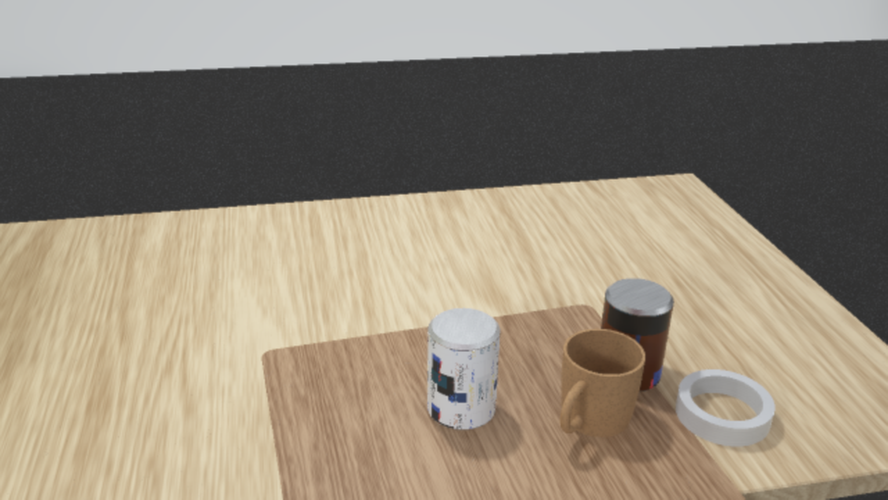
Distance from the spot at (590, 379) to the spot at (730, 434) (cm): 16
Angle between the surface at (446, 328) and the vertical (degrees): 90
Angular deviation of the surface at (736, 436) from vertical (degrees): 0
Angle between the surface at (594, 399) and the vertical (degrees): 2
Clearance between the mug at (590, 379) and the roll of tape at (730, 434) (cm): 5
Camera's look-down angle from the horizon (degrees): 29
